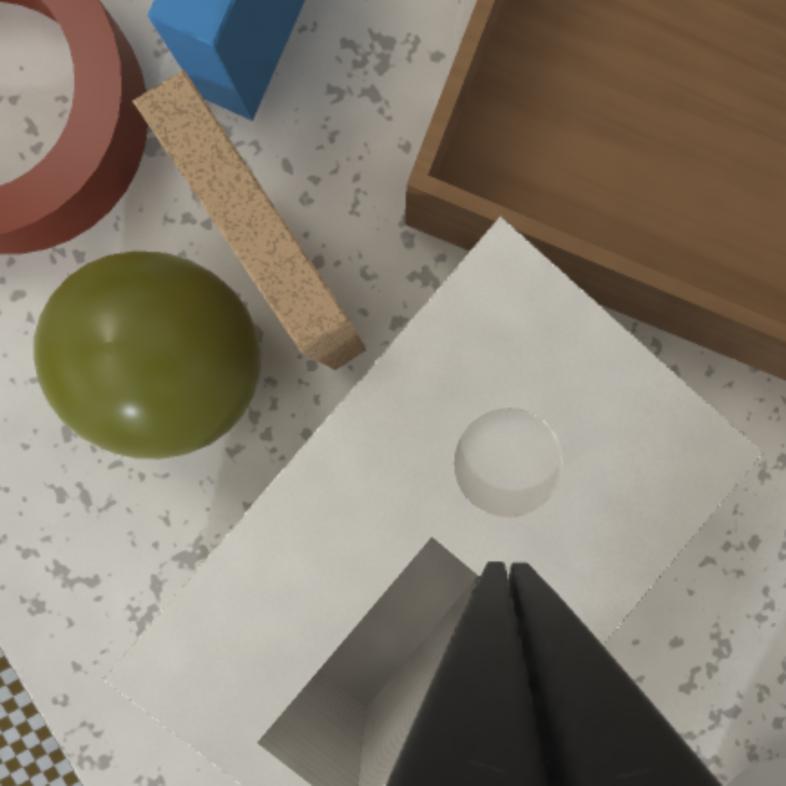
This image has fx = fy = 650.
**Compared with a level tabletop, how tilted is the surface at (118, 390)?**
22 deg

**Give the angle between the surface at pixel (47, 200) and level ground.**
1 deg

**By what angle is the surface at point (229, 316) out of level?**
66 deg

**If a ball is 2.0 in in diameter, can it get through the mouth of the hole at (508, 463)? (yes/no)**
No

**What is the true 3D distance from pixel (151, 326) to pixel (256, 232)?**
1.9 in

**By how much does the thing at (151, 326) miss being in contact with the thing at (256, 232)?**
0.5 in

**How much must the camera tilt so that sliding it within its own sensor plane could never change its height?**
1 deg

